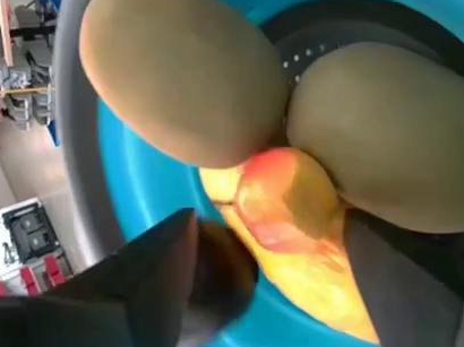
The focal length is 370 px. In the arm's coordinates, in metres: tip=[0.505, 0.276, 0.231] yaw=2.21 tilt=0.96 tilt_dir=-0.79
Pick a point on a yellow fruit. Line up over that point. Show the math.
Yellow fruit: pixel (299, 234)
Spot straight below the gripper: (273, 227)
Error right in the image ~ 0.008 m
Error up in the image ~ 0.000 m
Image right, in the arm's axes = (cos(yaw), sin(yaw)) = (cos(2.21), sin(2.21)) = (-0.597, 0.803)
Image up, in the arm's axes = (-sin(yaw), cos(yaw)) = (-0.803, -0.597)
Move = error right * image right + error up * image up = 0.008 * (-0.597, 0.803) + 0.000 * (-0.803, -0.597) = (-0.005, 0.006) m
Target = tip + move = (0.505, 0.276) + (-0.005, 0.006) = (0.500, 0.282) m
Distance to move = sqrt((-0.005)**2 + 0.006**2) = 0.008 m
Lined up before moving (within 0.02 m)? 0.008 < 0.02, so yes
